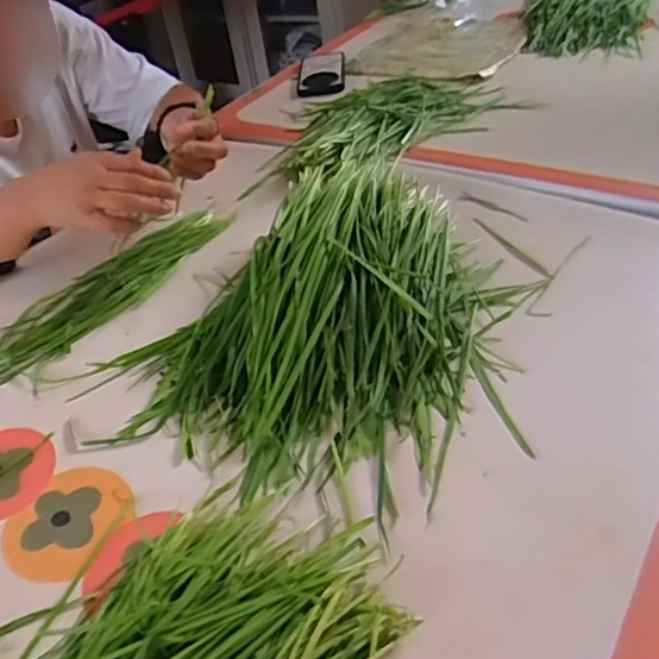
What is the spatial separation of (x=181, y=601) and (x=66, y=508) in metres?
0.156

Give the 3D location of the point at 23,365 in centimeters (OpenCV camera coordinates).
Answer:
(-29.4, 3.5, 64.5)

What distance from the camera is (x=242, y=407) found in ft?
1.813

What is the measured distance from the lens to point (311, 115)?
38.85 inches

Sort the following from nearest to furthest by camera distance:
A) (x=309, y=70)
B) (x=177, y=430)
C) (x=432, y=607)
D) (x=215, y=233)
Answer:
(x=432, y=607) → (x=177, y=430) → (x=215, y=233) → (x=309, y=70)

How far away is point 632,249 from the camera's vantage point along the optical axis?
673 mm

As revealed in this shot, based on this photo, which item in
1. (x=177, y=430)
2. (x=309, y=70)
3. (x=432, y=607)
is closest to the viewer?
(x=432, y=607)

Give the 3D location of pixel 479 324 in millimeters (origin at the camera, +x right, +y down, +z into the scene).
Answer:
(137, -5, 612)

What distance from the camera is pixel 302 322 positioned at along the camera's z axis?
1.873 feet

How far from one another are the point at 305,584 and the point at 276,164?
1.990ft

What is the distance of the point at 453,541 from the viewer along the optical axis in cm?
45.5

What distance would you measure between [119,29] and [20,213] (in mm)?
1827

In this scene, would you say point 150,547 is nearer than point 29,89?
Yes

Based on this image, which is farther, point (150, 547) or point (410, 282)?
point (410, 282)

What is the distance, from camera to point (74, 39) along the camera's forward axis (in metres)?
0.947

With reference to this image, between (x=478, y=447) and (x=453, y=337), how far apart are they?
0.398ft

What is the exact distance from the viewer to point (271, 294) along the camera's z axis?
1.950 feet

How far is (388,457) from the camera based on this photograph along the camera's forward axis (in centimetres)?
51.1

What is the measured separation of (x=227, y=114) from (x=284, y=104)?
9.0 cm

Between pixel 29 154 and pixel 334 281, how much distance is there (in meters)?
0.636

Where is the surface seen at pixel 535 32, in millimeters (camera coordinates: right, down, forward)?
(342, -492, 1116)

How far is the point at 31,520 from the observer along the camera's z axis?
1.674 feet

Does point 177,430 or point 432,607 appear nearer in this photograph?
point 432,607
